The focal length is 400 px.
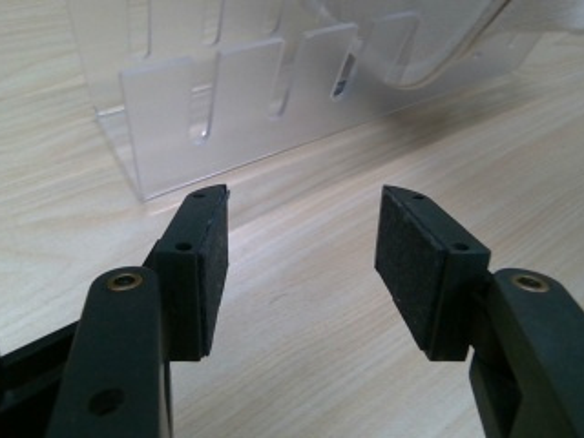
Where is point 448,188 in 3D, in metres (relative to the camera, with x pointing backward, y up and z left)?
(-0.224, 0.017, -0.087)

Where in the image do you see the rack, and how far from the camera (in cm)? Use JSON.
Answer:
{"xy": [238, 101], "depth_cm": 16.4}

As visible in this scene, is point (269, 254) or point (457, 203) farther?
point (457, 203)

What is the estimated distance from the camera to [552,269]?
20.3 centimetres

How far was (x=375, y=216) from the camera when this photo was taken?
202mm

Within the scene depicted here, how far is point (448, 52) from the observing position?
16.7 centimetres

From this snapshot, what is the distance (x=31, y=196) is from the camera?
0.562 ft

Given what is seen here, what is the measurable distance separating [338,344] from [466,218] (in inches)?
4.10

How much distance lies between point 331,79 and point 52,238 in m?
0.143

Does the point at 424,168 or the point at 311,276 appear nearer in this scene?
the point at 311,276

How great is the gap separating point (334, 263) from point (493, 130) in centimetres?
16.1

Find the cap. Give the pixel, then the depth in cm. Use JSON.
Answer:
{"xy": [475, 35], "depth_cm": 15.0}

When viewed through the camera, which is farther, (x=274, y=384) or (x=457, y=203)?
(x=457, y=203)

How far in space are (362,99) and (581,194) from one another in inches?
5.75

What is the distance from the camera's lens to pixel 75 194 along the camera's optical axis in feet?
0.578

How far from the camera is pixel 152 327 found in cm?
6.1

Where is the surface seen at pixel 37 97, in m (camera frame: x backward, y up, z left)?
(-0.206, 0.065, 0.137)

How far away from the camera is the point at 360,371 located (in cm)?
15.5

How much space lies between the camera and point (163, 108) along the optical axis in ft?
0.476
